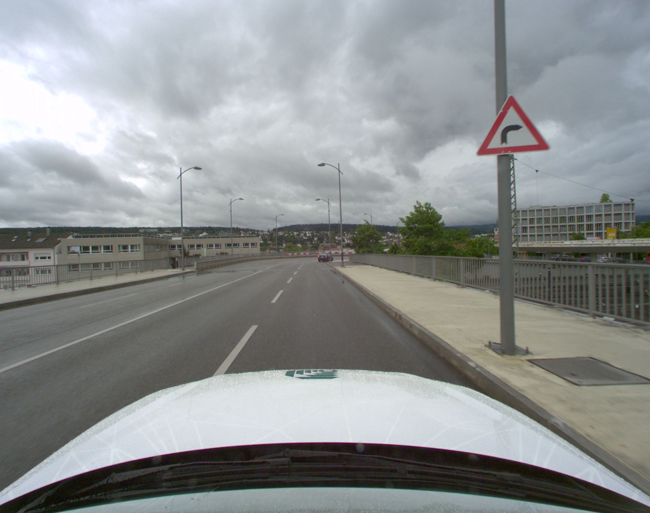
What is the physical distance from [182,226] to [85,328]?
21.5 meters

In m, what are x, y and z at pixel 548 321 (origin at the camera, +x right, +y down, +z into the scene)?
(3.75, 1.08, 5.65)

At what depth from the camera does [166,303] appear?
31.6 feet

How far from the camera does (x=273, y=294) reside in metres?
11.2

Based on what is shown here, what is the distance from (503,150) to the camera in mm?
4161

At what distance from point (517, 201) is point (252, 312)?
65.7ft

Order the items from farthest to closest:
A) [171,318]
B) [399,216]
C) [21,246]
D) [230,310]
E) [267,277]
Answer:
[21,246]
[399,216]
[267,277]
[230,310]
[171,318]

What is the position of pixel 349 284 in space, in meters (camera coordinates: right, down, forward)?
(1.01, 1.22, 14.05)

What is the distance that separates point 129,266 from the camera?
73.5ft

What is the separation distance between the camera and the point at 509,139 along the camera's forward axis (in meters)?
4.12

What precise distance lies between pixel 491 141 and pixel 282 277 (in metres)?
15.5

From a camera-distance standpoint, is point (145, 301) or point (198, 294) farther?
point (198, 294)

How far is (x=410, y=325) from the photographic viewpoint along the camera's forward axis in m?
6.15

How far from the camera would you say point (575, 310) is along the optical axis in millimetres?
6491

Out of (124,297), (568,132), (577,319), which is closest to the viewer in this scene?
(568,132)

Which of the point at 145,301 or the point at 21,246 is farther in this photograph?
the point at 21,246

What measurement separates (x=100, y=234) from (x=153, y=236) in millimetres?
16115

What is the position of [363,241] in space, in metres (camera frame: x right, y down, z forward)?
(4.60, -1.78, 39.83)

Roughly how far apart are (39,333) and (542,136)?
8.95 metres

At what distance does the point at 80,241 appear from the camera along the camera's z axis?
190 ft

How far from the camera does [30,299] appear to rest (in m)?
10.9

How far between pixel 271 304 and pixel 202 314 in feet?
6.97
